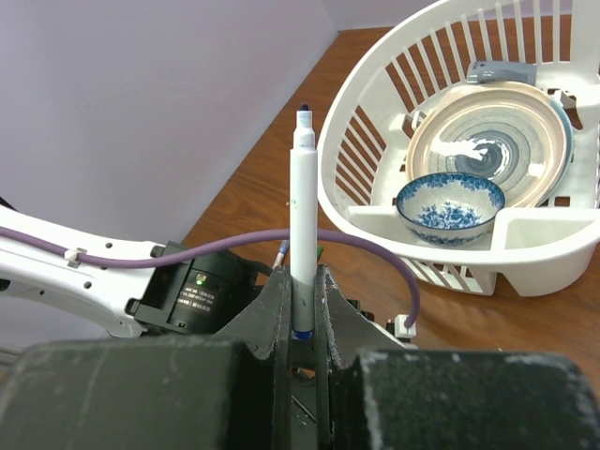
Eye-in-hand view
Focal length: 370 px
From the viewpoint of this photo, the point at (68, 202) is 69.5 cm away.
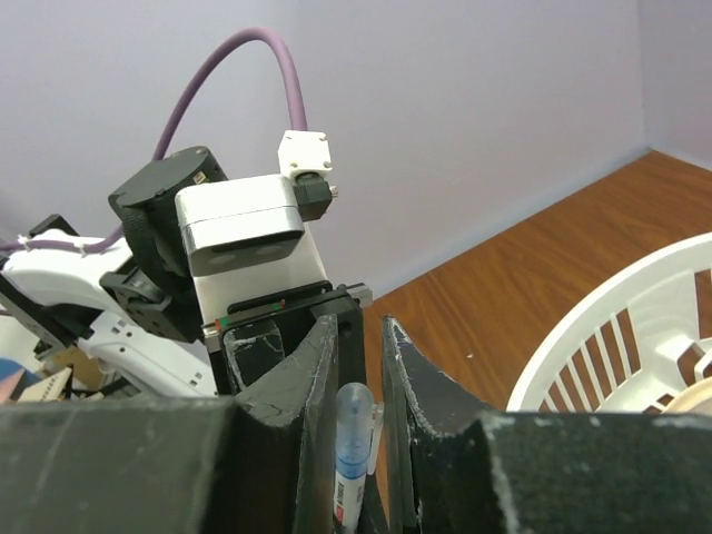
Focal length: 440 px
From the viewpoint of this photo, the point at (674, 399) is 42.5 cm away.
